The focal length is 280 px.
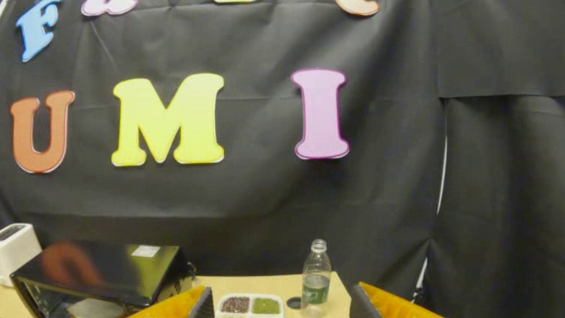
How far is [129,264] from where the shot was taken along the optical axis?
1.464 feet

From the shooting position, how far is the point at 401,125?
849 millimetres

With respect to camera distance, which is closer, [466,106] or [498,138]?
[498,138]

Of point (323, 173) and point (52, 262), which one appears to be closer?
point (52, 262)

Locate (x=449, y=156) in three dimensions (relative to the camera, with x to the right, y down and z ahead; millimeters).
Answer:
(571, -22, 820)

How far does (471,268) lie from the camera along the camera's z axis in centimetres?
63.9

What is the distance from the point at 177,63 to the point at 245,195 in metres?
0.514

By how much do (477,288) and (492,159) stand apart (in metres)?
0.443

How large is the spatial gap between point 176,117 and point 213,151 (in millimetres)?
167

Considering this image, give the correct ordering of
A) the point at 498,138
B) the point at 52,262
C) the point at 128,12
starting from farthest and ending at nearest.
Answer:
the point at 128,12 > the point at 498,138 > the point at 52,262

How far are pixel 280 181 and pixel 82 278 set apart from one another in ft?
1.979

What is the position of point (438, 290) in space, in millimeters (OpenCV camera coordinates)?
(561, 510, 755)

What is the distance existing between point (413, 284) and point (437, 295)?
0.436 feet

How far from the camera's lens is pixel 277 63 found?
2.639 feet

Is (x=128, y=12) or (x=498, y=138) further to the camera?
(x=128, y=12)

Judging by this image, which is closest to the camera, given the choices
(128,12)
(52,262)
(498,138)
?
(52,262)

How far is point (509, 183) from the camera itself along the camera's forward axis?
56.2 centimetres

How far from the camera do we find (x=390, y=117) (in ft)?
2.779

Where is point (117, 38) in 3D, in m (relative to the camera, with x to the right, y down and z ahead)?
(-0.538, -0.473, 0.711)

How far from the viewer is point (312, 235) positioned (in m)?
0.837

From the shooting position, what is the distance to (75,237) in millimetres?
718

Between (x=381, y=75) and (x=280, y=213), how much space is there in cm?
60.5

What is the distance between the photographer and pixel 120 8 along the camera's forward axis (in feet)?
2.276
